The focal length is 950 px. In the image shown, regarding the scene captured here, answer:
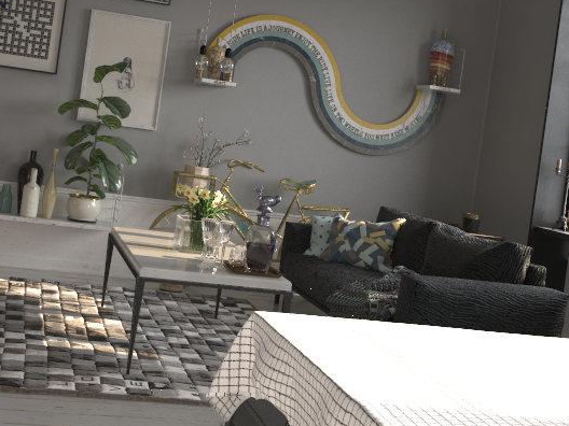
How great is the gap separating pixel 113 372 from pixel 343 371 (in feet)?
9.19

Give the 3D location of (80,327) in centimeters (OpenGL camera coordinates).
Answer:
(-109, -61, -509)

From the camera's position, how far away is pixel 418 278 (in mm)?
4687

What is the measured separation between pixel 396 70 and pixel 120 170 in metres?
2.26

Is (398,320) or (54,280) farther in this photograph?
(54,280)

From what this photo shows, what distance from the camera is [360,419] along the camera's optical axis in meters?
1.46

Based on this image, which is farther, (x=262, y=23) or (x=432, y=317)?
(x=262, y=23)

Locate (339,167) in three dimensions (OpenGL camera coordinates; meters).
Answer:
(0.42, 0.35, -7.33)

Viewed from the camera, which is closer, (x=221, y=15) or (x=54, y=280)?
(x=54, y=280)

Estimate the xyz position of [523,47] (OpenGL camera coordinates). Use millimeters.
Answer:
(1787, 1240, -7129)

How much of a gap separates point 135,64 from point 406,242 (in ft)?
7.76

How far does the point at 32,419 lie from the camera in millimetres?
3606

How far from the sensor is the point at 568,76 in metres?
6.67

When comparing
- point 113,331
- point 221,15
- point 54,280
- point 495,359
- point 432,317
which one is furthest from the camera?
point 221,15

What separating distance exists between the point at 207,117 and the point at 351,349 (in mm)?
5268

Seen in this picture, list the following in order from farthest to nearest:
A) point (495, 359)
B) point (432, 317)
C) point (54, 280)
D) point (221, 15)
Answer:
point (221, 15) → point (54, 280) → point (432, 317) → point (495, 359)

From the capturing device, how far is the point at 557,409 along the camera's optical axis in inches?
64.7

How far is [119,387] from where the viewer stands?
161 inches

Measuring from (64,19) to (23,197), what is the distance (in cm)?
129

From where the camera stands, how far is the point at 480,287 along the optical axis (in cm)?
477

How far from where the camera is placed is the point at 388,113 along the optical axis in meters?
7.39

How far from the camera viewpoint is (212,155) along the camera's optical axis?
7057 mm

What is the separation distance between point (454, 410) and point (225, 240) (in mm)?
3072
